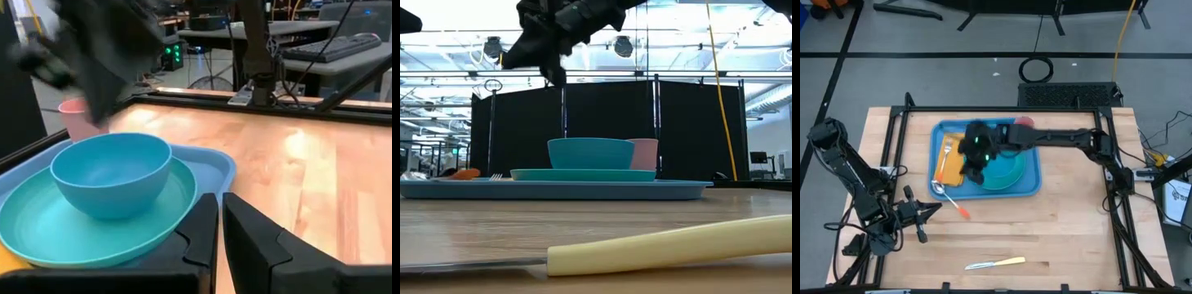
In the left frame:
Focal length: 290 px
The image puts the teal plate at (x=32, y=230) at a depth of 35.7 cm.
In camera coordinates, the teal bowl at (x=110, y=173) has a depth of 42.8 cm.
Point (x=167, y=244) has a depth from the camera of 6.8 cm.
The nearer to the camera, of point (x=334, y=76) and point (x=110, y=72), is point (x=110, y=72).
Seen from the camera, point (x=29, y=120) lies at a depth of 264.1 cm.
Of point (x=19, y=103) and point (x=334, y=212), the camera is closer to point (x=334, y=212).
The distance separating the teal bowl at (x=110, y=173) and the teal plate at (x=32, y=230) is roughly 12.4 cm.
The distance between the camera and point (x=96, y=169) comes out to 41.9 cm.
